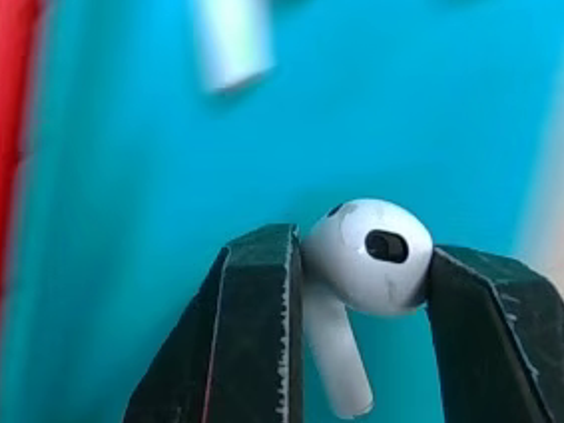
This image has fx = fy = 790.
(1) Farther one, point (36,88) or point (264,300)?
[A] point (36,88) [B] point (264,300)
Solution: A
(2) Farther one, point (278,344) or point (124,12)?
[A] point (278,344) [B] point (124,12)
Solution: B
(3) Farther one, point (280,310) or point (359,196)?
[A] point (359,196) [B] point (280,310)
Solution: A
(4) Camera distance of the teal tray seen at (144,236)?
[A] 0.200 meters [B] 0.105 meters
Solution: B
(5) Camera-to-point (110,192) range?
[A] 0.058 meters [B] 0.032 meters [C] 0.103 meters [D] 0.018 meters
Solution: C
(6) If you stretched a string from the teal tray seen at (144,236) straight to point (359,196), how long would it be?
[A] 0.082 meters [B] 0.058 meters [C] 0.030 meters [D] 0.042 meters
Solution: C
